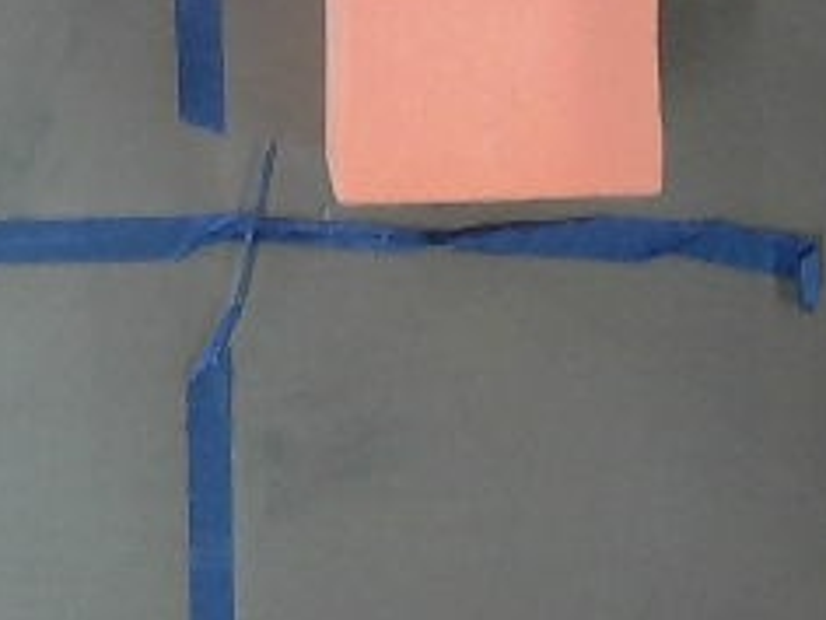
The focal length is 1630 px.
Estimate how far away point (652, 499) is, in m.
0.363
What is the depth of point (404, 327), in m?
0.358
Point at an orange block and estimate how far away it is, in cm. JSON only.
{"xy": [495, 61], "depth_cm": 28.9}
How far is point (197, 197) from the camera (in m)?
0.353
